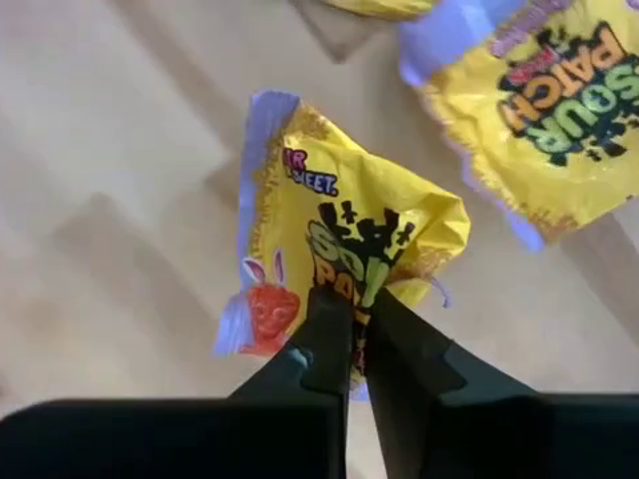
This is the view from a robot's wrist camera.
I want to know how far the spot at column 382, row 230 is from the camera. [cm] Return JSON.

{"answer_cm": 9.0}

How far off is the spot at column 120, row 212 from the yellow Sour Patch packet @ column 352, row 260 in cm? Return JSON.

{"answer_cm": 9.7}

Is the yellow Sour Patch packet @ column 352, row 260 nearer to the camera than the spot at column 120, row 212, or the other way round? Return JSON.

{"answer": "yellow Sour Patch packet @ column 352, row 260"}

